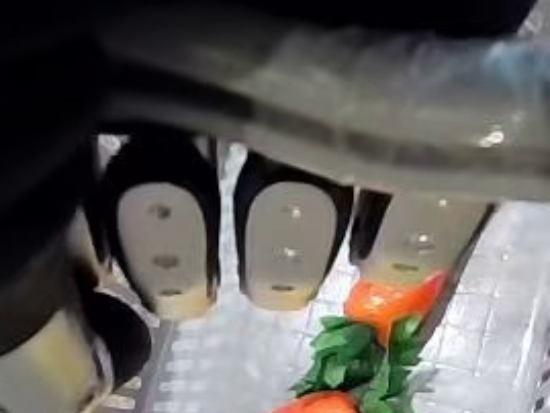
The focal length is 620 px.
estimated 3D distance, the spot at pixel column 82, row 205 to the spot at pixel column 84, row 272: 0.6in.
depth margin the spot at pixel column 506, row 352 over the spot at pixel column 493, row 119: 10.7in.
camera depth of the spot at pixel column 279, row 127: 2.6in.
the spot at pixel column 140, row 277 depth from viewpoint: 3.9in.
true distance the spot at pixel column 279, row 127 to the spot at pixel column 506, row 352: 11.9in.
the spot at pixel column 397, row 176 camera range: 2.6in.
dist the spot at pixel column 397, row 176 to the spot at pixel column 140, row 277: 1.9in.
